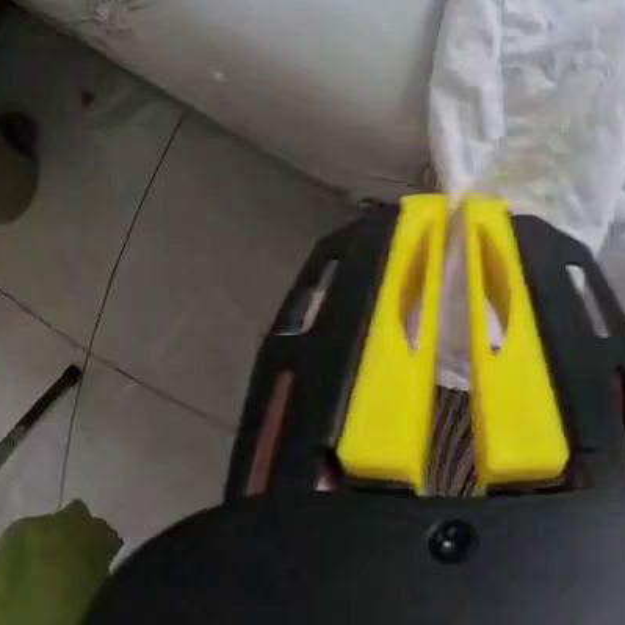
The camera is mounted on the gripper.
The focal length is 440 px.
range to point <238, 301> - 111.8 cm
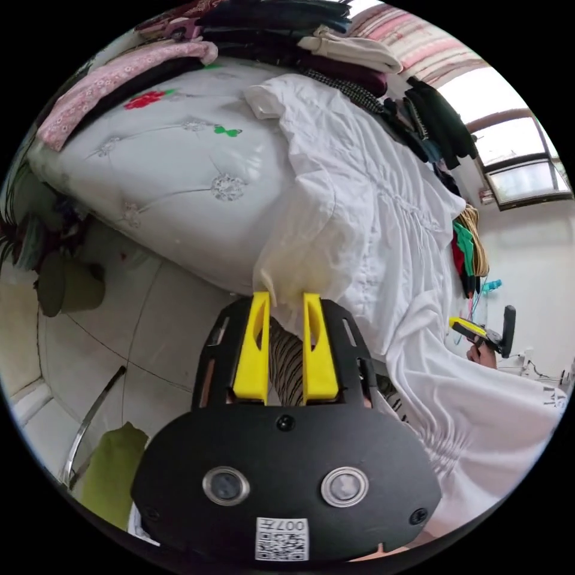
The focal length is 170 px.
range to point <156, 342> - 78.8 cm
